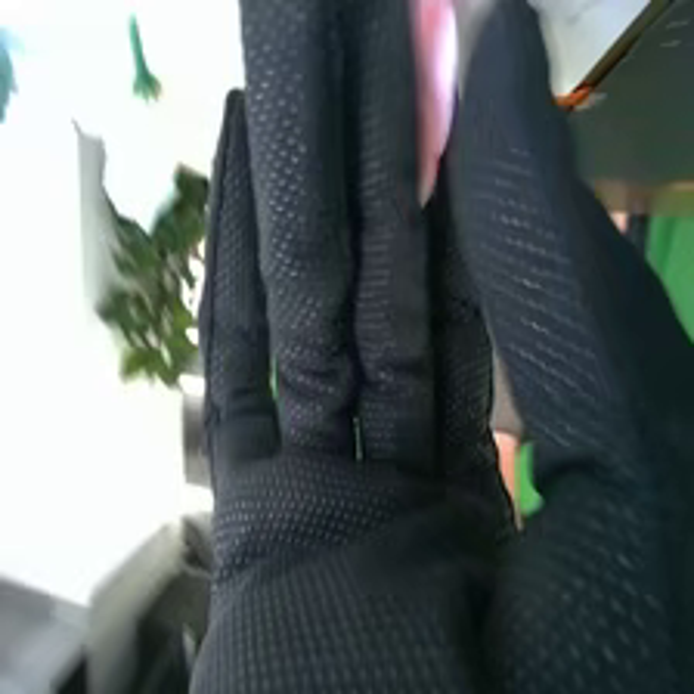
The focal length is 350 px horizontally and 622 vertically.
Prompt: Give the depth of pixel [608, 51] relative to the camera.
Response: About 98 millimetres

